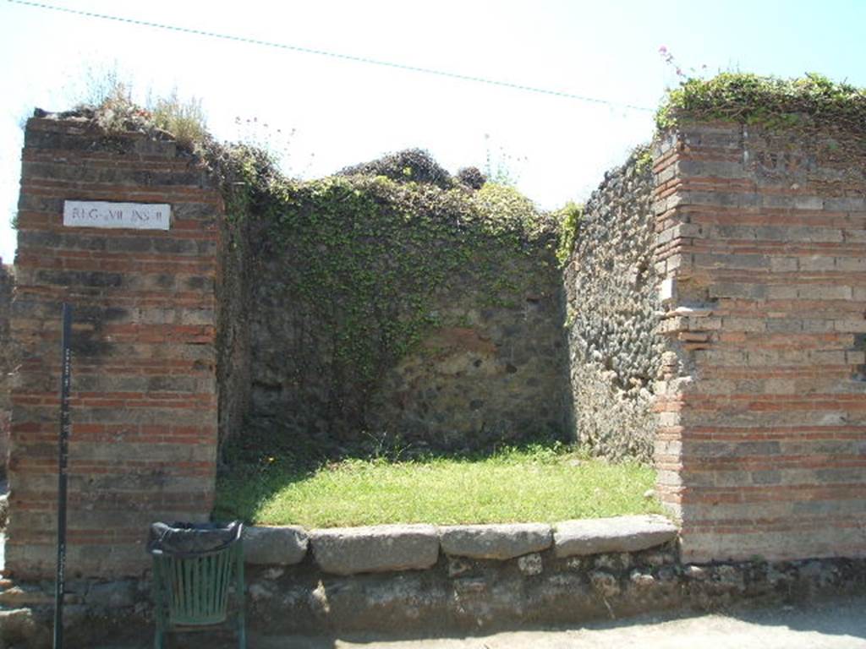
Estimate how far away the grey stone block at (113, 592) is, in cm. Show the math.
Edge pixels: (85, 595), (135, 593)
Actual span ≈ 33.5 cm
Apparent span = √((135 - 85)² + (595 - 593)²) = 50 px
Focal length ≈ 740 px
Distance = focal length · actual span / apparent span = 740 · 33.5 / 50 = 495.8 cm
